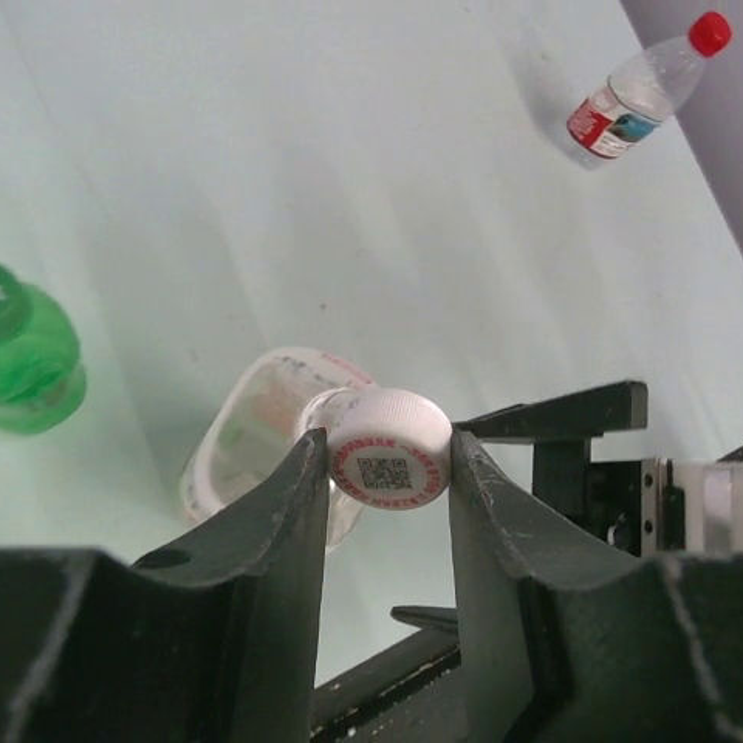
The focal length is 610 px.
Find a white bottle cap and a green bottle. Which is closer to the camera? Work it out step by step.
White bottle cap: pixel (390, 434), depth ≈ 13.2 cm
Green bottle: pixel (6, 341), depth ≈ 25.2 cm
Comparison: 13.2 < 25.2
Closer to the camera: white bottle cap
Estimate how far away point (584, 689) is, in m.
0.055
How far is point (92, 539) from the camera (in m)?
0.360
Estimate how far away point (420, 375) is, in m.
0.485
